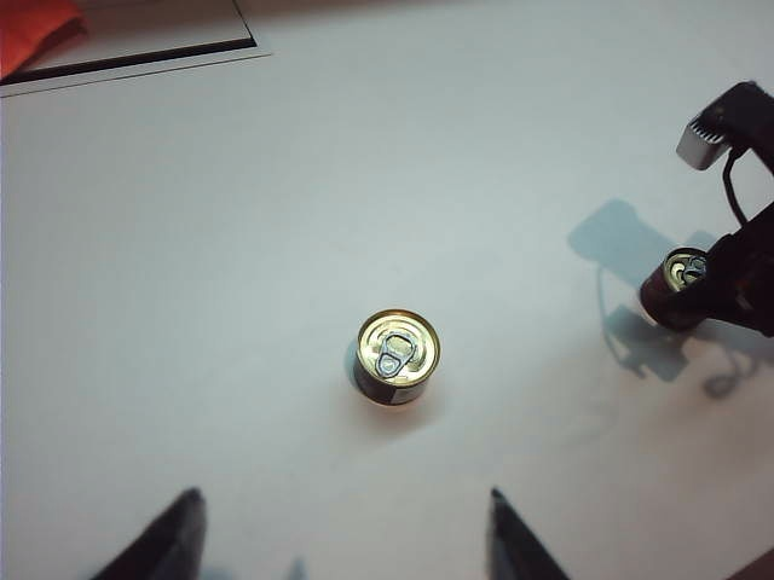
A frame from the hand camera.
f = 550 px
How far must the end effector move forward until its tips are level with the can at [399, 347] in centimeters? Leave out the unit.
21.2

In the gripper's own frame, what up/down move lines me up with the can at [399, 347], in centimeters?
11.3 down

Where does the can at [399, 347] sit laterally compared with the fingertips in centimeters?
0.9 right

